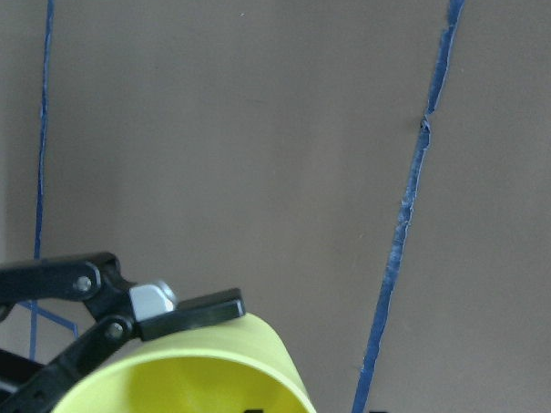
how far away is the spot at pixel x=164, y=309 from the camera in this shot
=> 16.2 cm
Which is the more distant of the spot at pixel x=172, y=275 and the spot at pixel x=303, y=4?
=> the spot at pixel x=172, y=275
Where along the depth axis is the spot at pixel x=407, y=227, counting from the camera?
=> 31.9 cm
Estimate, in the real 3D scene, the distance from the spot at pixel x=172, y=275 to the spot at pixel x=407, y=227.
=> 23.2 cm
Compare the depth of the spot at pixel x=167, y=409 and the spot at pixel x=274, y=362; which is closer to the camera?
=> the spot at pixel x=274, y=362
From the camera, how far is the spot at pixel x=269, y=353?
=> 15.8 cm
